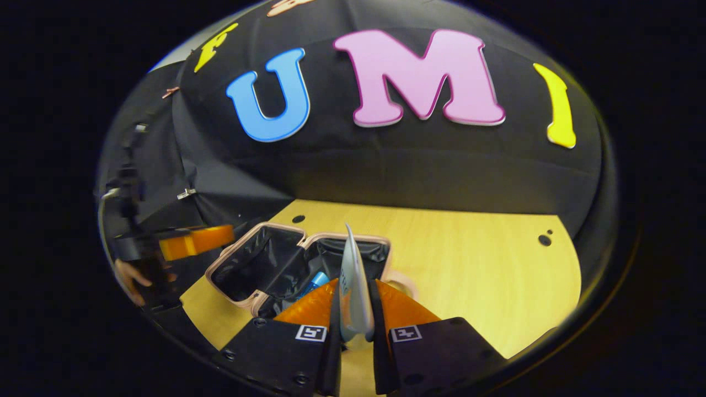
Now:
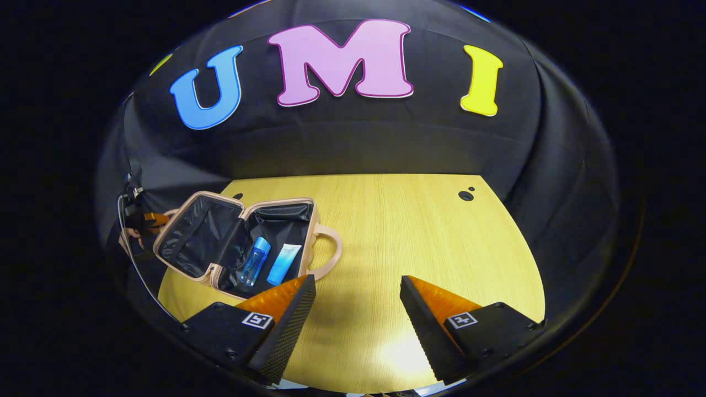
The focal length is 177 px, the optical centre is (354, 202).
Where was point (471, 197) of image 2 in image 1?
[549, 242]
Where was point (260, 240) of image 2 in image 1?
[319, 275]
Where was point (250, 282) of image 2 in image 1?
hidden
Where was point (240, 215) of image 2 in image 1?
[300, 243]
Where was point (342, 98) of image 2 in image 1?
[428, 121]
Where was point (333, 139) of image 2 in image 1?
[415, 168]
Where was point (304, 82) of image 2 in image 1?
[385, 98]
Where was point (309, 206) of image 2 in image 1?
[382, 246]
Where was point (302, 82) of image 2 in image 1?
[382, 98]
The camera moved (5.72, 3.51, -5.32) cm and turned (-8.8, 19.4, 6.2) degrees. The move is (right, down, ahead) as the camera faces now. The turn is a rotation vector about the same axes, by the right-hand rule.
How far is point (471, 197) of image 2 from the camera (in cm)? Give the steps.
In image 1: (549, 242)
Lens distortion: too large to triangulate
Estimated depth ≈ 51.8 cm
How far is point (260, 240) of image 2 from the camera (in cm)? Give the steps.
In image 1: (319, 275)
Lens distortion: too large to triangulate
Estimated depth ≈ 39.7 cm
